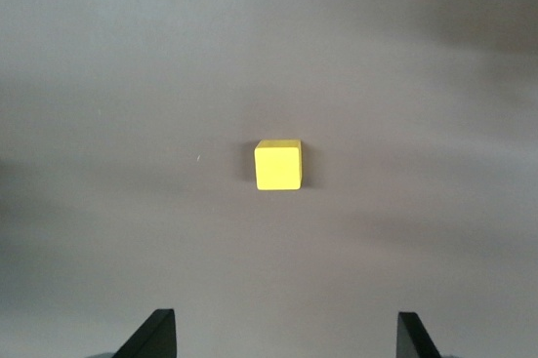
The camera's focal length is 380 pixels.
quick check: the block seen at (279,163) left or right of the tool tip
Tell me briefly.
That's left.

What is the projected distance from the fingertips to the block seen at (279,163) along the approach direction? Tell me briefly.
Around 10.5 inches forward.

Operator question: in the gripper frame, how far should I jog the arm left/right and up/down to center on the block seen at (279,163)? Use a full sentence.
It's 1.0 inches left and 2.1 inches up in the gripper's frame.

